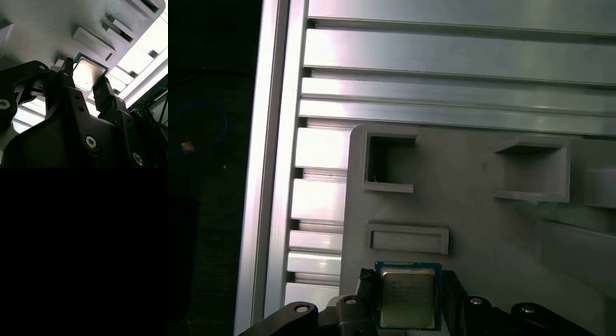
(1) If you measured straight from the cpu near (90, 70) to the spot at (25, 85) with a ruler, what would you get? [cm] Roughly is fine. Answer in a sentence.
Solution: The distance from the cpu near (90, 70) to the spot at (25, 85) is 7 cm.
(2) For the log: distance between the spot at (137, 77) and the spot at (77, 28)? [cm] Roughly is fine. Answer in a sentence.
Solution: distance from the spot at (137, 77) to the spot at (77, 28) is roughly 12 cm
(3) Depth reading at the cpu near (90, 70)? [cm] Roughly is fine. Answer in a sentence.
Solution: Looking through the camera, the cpu near (90, 70) is about 14 cm away.
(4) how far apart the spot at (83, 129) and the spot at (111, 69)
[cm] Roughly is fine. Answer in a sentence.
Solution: Taking depth into account, the spot at (83, 129) and the spot at (111, 69) are 15 cm apart.
